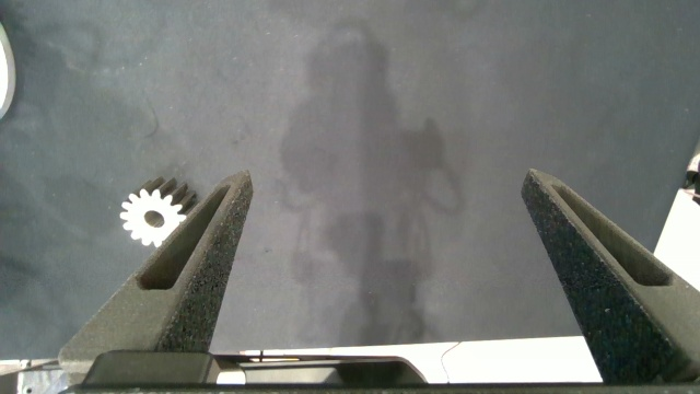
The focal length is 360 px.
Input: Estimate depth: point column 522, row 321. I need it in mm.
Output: 375 millimetres
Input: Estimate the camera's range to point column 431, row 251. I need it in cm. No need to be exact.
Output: 34 centimetres
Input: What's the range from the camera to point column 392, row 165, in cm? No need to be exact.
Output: 30 centimetres
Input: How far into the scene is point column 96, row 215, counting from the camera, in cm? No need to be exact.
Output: 30 centimetres
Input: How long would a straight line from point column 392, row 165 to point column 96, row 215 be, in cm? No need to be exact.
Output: 26 centimetres
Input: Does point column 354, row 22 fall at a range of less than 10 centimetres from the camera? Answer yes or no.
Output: No
